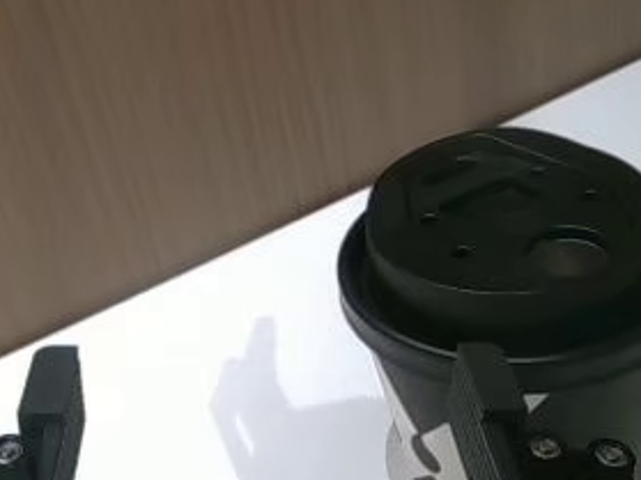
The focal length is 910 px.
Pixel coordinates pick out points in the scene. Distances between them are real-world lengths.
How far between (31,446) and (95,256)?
249 mm

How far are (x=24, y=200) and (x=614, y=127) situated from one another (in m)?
0.29

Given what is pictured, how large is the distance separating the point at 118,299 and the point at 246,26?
0.14 m

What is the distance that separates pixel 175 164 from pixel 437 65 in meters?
0.14

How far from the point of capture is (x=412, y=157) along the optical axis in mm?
249

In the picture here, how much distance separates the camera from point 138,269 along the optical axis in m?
0.41

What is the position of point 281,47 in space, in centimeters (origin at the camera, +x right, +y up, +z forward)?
(-1.8, 8.6, 40.0)

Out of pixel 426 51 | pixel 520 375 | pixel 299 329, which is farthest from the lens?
pixel 426 51

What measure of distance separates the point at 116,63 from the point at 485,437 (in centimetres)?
25.5

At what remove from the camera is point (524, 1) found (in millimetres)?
466

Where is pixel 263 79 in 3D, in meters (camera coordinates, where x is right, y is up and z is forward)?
(-0.026, 0.072, 0.402)

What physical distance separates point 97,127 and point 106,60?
2.9cm

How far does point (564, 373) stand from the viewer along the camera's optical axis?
0.20 meters

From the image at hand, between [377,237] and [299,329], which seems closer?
[377,237]

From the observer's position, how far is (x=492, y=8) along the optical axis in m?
0.46

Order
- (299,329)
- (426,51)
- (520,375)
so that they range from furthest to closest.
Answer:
(426,51) → (299,329) → (520,375)

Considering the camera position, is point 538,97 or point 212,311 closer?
point 212,311

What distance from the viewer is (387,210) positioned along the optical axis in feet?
0.76

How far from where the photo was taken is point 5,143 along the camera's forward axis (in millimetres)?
350

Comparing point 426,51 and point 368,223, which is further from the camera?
point 426,51

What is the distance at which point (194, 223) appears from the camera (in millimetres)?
415

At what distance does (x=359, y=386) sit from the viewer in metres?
0.34

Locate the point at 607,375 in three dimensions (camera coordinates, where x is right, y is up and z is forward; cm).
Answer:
(6.2, -2.9, 20.5)
